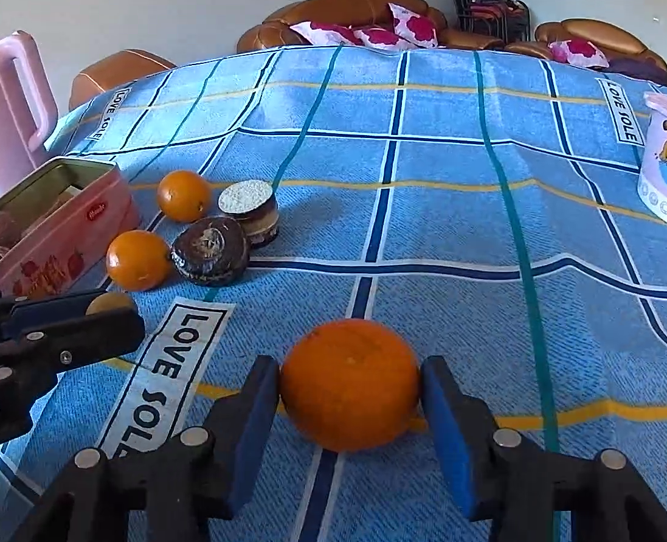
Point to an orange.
(349, 397)
